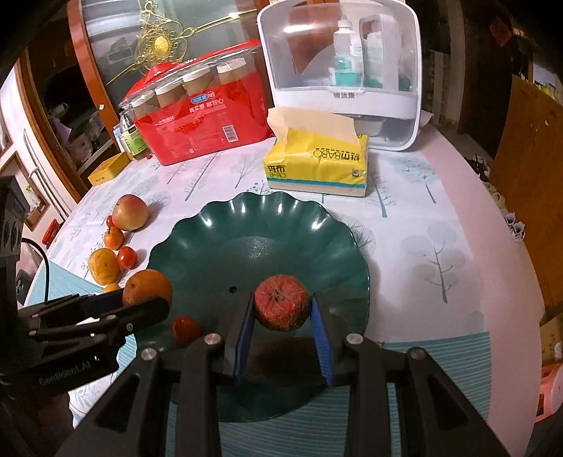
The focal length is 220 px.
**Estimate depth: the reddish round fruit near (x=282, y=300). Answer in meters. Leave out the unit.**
0.108

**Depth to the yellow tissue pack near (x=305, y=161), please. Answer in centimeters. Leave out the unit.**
24.8

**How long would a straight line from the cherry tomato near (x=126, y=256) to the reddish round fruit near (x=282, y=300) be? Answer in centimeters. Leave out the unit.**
25.8

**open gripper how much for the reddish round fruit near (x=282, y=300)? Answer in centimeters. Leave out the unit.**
2.9

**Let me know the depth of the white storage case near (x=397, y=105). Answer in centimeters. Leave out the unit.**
24.2

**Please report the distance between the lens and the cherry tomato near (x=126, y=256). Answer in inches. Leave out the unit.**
9.6

